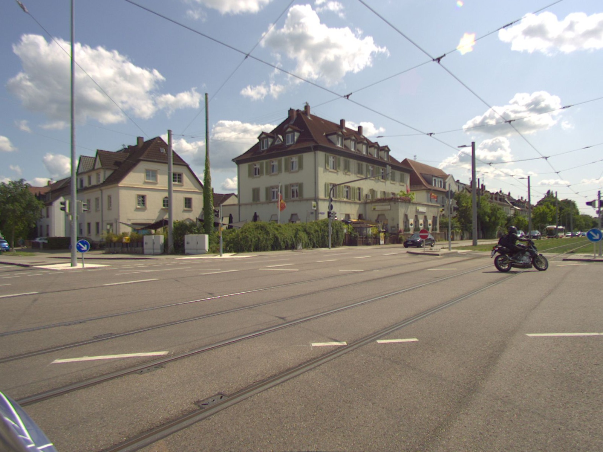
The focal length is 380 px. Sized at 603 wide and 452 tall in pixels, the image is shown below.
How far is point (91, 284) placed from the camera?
998 centimetres

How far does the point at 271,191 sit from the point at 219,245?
53.5 ft

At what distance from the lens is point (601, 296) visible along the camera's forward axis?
6.96 m

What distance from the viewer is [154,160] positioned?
149ft

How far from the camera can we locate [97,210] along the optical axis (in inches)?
1859

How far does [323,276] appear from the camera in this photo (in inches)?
435

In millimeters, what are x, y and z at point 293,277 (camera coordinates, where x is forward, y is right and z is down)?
(11187, -241, 1474)

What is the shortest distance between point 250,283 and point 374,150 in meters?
43.0

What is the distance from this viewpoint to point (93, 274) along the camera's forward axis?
43.0 ft

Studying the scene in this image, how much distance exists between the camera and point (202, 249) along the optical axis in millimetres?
28513

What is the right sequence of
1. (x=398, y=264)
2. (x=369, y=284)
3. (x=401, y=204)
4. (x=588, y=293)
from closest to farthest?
(x=588, y=293), (x=369, y=284), (x=398, y=264), (x=401, y=204)

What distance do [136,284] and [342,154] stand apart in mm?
34879

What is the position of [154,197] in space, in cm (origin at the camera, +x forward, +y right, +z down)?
(4526, -1744, -326)

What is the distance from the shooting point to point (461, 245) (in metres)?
26.7

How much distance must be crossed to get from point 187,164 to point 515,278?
44254 mm

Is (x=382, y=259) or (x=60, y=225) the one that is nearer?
(x=382, y=259)

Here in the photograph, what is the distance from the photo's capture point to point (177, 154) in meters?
47.9

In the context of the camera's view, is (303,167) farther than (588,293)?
Yes

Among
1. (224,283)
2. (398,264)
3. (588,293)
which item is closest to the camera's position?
(588,293)

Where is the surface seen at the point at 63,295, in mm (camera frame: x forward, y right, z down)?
(8382, -5182, 1479)

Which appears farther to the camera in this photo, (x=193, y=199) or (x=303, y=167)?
(x=193, y=199)

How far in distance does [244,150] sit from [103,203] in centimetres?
1795

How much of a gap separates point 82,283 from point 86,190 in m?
45.4
